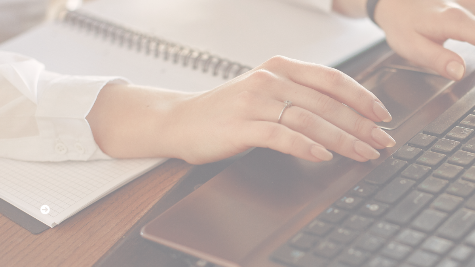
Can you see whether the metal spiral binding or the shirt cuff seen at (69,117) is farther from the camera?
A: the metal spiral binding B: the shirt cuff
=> A
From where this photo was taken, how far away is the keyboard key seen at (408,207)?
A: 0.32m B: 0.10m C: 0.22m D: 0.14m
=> A
